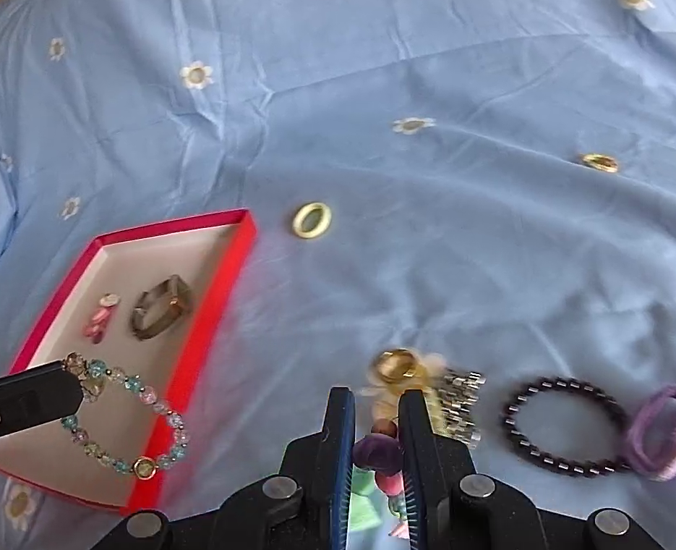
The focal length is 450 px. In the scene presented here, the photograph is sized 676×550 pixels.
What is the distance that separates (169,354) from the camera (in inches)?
12.87

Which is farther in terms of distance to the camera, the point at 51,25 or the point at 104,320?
the point at 51,25

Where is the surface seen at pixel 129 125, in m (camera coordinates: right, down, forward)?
(-0.330, -0.234, 0.620)

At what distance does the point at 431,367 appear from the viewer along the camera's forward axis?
249 mm

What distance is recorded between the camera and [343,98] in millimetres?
529

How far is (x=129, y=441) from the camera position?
0.27 metres

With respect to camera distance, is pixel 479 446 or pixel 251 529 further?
pixel 479 446

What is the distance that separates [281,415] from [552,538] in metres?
0.21

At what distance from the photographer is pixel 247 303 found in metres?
0.35

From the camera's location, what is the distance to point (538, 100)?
414 mm

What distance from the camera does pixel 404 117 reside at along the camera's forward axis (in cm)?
47.8

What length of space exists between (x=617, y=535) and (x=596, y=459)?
0.460 feet

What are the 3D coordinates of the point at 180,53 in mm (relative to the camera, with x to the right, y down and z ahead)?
(-233, -320, 561)

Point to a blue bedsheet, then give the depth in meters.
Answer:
(434, 94), 0.473 meters

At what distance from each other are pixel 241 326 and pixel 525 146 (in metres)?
0.29

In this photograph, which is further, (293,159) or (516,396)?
(293,159)

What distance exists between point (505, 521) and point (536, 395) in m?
0.16

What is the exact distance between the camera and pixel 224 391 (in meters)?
0.28
